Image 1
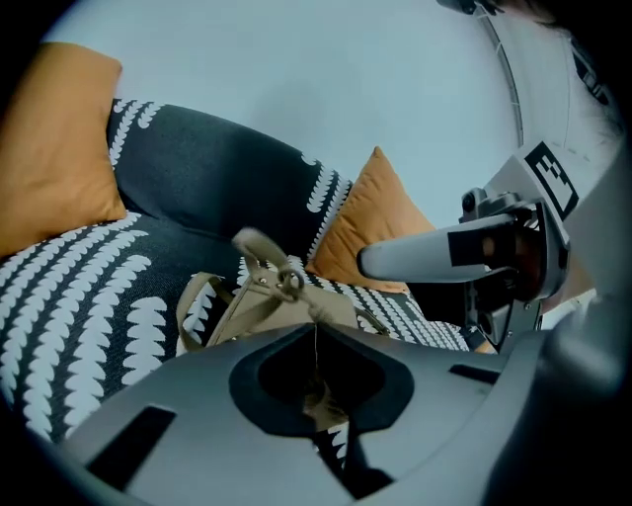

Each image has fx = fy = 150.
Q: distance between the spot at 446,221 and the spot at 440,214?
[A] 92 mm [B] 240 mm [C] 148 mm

[C] 148 mm

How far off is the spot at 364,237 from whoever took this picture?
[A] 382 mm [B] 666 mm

[A] 382 mm

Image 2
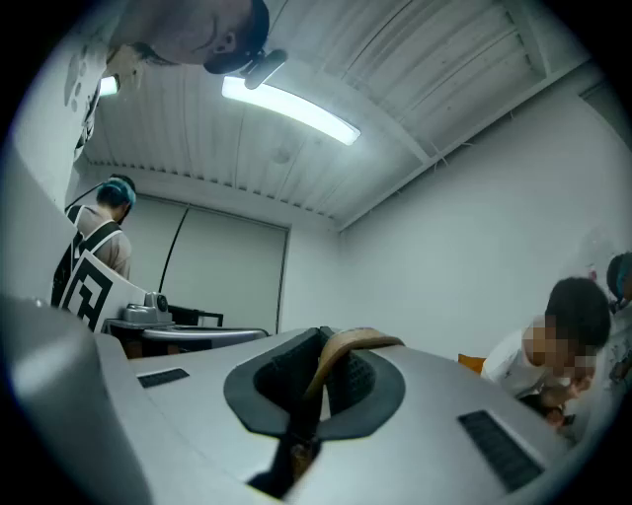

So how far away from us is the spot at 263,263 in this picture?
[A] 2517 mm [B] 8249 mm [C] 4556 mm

[A] 2517 mm

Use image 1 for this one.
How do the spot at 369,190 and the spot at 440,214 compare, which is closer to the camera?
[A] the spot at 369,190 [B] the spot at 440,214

[A] the spot at 369,190

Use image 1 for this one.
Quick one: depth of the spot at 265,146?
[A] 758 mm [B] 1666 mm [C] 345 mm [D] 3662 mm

[C] 345 mm

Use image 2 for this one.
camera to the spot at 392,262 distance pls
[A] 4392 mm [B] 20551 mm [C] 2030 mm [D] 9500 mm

[C] 2030 mm

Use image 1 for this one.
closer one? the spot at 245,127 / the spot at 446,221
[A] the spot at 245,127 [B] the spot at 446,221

[A] the spot at 245,127

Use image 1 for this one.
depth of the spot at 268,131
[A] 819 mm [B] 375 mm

[B] 375 mm

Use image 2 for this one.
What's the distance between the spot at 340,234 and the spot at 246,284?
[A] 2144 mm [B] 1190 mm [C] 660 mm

[A] 2144 mm

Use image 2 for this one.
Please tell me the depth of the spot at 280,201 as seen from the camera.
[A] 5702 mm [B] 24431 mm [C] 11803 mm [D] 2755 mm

[D] 2755 mm

